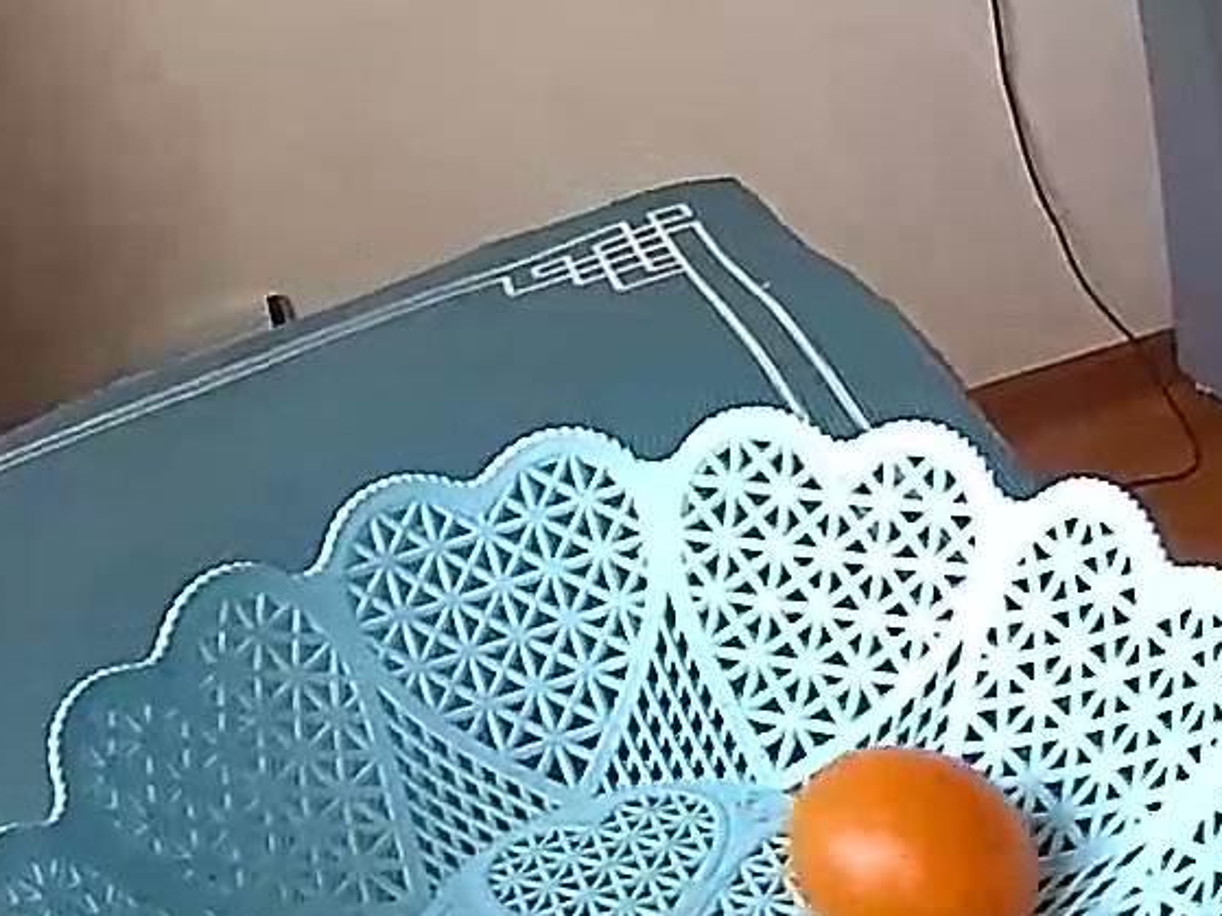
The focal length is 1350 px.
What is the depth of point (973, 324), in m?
1.70
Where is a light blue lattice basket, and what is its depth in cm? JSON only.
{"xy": [462, 783], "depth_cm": 27.4}
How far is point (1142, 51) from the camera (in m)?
1.54
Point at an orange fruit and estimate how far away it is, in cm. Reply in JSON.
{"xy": [912, 853], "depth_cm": 21.0}
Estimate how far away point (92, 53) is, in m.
1.24
